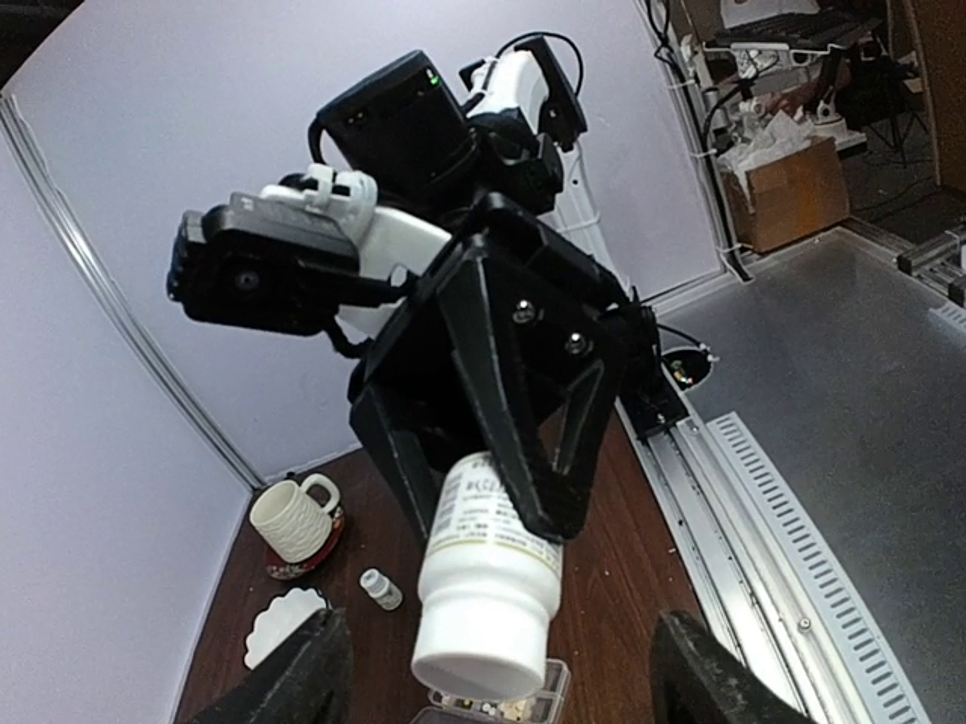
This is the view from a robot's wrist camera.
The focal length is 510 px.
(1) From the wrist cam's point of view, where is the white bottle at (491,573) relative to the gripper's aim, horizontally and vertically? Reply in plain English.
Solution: I'd say 0.2 cm to the left and 0.7 cm up.
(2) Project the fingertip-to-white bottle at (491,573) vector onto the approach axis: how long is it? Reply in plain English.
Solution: About 1.2 cm, forward only.
